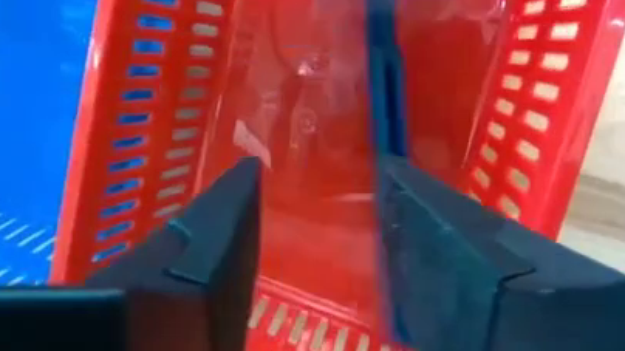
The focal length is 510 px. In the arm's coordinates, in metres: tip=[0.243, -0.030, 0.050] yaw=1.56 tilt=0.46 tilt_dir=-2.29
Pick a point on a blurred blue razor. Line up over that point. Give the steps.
Blurred blue razor: at (384, 54)
Spot straight below the gripper: (377, 148)
Gap right in the picture ≈ 0.003 m
Gap up in the picture ≈ 0.030 m
Picture right, in the arm's axes = (cos(yaw), sin(yaw)) = (cos(1.56), sin(1.56)) = (0.011, 1.000)
Picture up, in the arm's axes = (-sin(yaw), cos(yaw)) = (-1.000, 0.011)
Move = gap right × picture right + gap up × picture up = 0.003 × (0.011, 1.000) + 0.030 × (-1.000, 0.011) = (-0.030, 0.003) m
New position = tip + move = (0.243, -0.030) + (-0.030, 0.003) = (0.213, -0.027) m
Distance to move = √((-0.030)² + 0.003²) = 0.030 m
Lined up already (within 0.02 m)? 0.030 ≥ 0.02, so no
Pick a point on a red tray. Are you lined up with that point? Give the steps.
Red tray: at (254, 8)
Spot straight below the gripper: (377, 148)
Gap right in the picture ≈ -0.043 m
Gap up in the picture ≈ 0.047 m
Picture right, in the arm's axes = (cos(yaw), sin(yaw)) = (cos(1.56), sin(1.56)) = (0.011, 1.000)
Picture up, in the arm's axes = (-sin(yaw), cos(yaw)) = (-1.000, 0.011)
Move = gap right × picture right + gap up × picture up = -0.043 × (0.011, 1.000) + 0.047 × (-1.000, 0.011) = (-0.047, -0.042) m
New position = tip + move = (0.243, -0.030) + (-0.047, -0.042) = (0.196, -0.072) m
Distance to move = √((-0.047)² + (-0.042)²) = 0.063 m
Lined up (within 0.02 m)? 0.063 ≥ 0.02, so no
